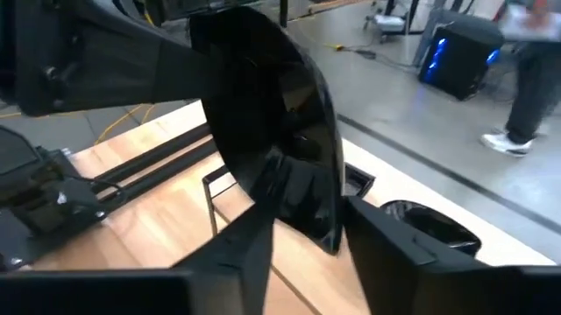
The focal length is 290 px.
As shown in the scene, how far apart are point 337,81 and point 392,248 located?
8.713ft

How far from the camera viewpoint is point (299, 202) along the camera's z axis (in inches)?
4.99

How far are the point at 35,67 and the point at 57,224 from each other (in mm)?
421

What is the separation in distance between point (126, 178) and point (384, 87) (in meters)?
2.45

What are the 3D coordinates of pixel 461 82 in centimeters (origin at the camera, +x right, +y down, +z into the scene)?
(149.4, -63.6, 239.3)

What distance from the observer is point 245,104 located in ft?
0.45

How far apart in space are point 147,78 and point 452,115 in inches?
101.50

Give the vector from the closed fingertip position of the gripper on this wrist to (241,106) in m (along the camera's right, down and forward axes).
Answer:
(-0.032, -0.043, 0.029)

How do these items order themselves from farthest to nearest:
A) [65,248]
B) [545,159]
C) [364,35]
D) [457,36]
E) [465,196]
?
[364,35]
[457,36]
[545,159]
[465,196]
[65,248]

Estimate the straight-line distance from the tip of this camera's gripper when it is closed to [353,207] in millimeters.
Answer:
20

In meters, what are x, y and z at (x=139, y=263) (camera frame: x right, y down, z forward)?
(-0.207, 0.151, 0.399)

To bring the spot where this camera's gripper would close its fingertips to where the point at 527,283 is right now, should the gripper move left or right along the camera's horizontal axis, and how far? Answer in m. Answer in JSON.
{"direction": "right", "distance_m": 0.019}

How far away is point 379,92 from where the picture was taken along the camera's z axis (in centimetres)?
248.7

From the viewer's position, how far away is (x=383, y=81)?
8.647 ft

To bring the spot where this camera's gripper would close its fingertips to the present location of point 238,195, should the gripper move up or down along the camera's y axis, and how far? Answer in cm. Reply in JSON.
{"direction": "down", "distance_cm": 2.4}

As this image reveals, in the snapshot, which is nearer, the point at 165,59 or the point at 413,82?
the point at 165,59

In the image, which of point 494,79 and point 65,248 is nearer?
point 65,248

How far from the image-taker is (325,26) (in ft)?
11.71

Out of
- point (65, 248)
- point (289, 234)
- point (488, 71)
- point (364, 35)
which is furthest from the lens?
point (364, 35)

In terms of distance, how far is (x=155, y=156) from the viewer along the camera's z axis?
536 mm

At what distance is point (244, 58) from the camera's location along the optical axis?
12.4 cm

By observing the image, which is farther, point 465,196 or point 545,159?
point 545,159

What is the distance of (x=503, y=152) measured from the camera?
1.95m

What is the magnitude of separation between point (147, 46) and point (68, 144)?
2125 mm

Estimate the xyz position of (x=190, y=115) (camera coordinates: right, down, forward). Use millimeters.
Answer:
(-219, -96, 652)

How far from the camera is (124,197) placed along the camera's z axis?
47.1 cm

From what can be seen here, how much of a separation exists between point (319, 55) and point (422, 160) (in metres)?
1.66
